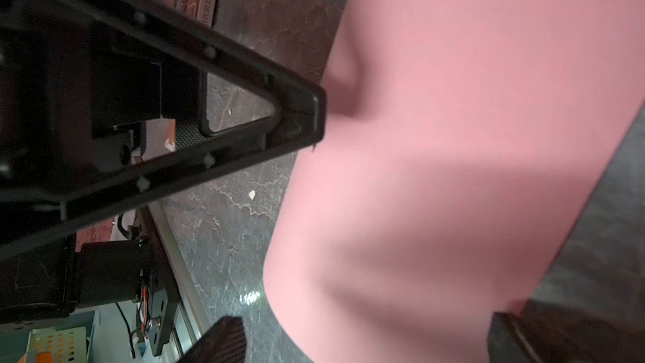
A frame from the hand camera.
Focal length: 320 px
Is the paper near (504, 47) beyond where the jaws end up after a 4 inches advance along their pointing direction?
Nope.

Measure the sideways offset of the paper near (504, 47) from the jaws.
Right: 1.7 inches.

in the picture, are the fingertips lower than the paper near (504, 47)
Yep.

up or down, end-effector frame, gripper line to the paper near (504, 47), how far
Up: 2.8 inches.

